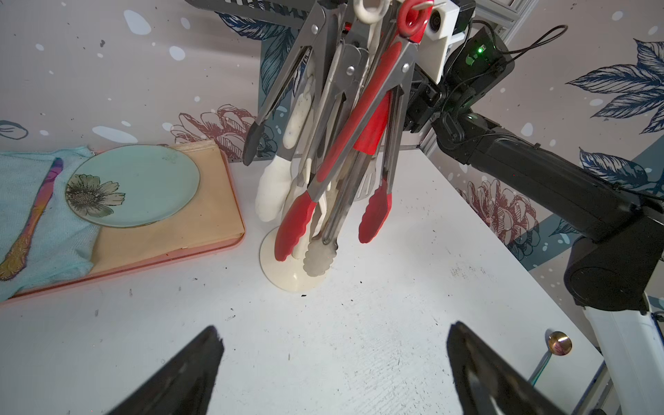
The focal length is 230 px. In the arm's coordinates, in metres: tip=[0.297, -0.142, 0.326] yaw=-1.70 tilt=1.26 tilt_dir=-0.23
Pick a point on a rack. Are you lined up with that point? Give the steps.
Rack: at (284, 277)
Going straight down, the gripper lands at: (262, 411)
Offset right in the picture ≈ 0.003 m
Offset up in the picture ≈ 0.178 m
Picture right, in the arm's axes = (cos(yaw), sin(yaw)) = (cos(-1.70), sin(-1.70)) = (-0.129, -0.992)
Picture up, in the arm's axes = (-sin(yaw), cos(yaw)) = (0.992, -0.129)
Move = offset right × picture right + offset up × picture up = 0.003 × (-0.129, -0.992) + 0.178 × (0.992, -0.129) = (0.176, -0.026) m
New position = tip + move = (0.297, -0.142) + (0.176, -0.026) = (0.473, -0.168) m
Distance to move = √(0.176² + (-0.026)²) = 0.178 m
Lined up (within 0.02 m)? 0.178 ≥ 0.02, so no
